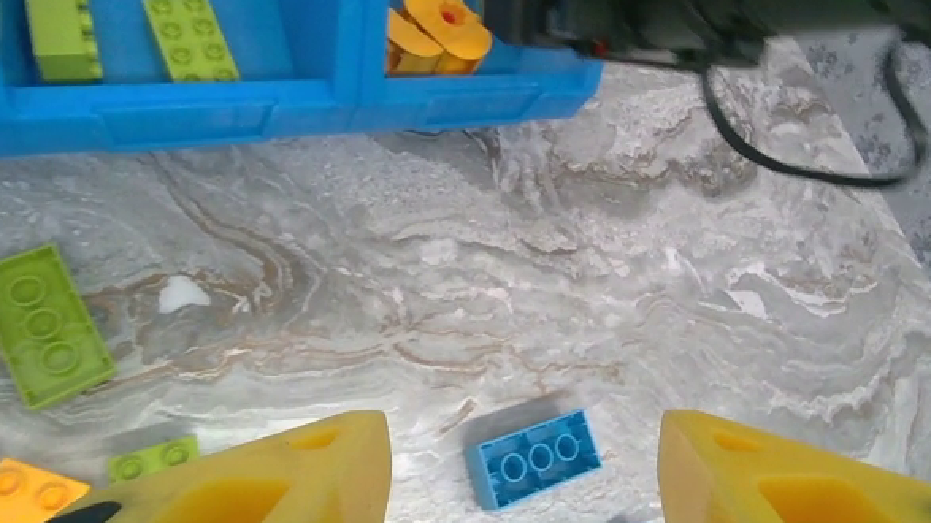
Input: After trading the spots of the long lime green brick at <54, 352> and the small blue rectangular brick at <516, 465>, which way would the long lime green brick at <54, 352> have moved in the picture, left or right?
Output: right
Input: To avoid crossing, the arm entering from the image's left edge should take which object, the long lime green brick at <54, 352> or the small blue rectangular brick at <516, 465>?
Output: the long lime green brick
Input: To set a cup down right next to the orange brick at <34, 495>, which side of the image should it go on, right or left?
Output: left
